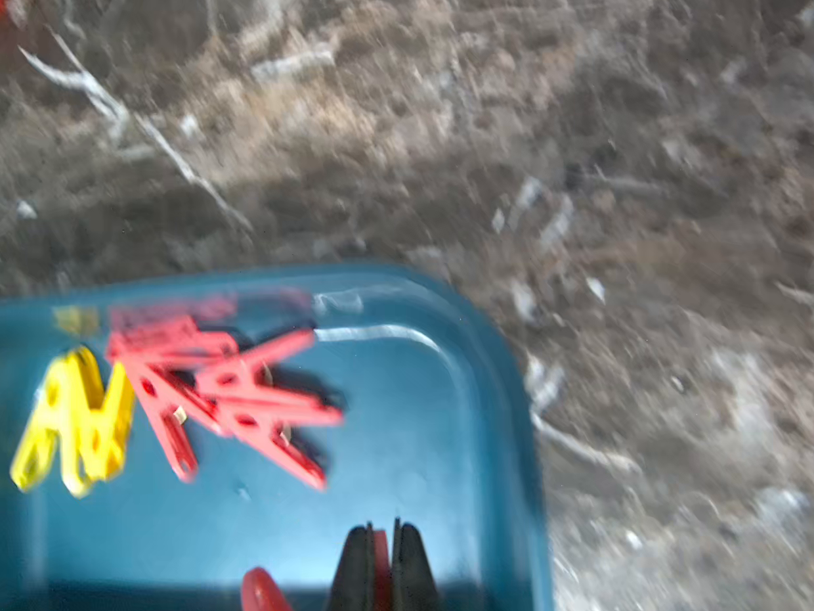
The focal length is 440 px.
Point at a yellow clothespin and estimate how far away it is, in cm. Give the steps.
Pixel: (80, 419)
Edges: (33, 411), (125, 446)
Span in the image = √((125 - 33)² + (446 - 411)²) = 98 px
Real span ≈ 4.6 cm
Depth = focal length · real span / span in the image = 440 · 4.6 / 98 = 20.7 cm
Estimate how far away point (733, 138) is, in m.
0.19
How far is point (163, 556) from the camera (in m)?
0.21
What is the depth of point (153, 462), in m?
0.21
